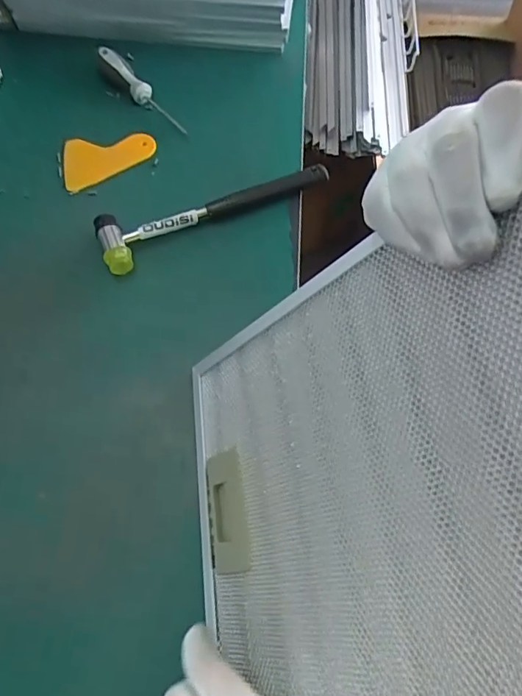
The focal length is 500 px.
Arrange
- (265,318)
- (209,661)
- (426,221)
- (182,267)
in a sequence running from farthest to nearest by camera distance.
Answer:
(182,267)
(265,318)
(209,661)
(426,221)

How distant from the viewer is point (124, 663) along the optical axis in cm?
39.8

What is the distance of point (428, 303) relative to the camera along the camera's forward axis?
0.26 metres

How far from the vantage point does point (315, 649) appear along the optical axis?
29.4 centimetres

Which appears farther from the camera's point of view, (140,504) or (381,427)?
(140,504)

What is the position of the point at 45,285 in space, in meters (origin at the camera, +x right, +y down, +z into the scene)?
(-0.217, -0.063, 0.503)

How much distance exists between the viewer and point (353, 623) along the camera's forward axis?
27.7 centimetres

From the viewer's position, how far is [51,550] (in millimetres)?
423

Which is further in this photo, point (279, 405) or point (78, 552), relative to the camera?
point (78, 552)

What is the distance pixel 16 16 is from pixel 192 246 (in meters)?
0.39

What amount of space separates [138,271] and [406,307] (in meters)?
0.31

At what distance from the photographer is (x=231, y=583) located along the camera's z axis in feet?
1.18

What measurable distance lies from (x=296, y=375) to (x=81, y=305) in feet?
0.85

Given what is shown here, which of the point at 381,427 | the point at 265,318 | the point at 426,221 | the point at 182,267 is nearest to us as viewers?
the point at 426,221

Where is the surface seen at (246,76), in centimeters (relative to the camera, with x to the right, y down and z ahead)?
(-2.0, -37.0, 67.8)

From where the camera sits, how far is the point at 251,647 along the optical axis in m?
0.33

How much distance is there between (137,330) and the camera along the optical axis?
492mm

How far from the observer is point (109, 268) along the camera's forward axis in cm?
49.1

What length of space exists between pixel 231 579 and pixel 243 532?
1.39 inches

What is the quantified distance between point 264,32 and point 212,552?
575 mm

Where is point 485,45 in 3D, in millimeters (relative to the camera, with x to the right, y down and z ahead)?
(501, -674, 1113)

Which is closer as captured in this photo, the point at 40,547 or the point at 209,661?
the point at 209,661

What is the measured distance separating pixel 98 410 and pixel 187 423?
82 millimetres
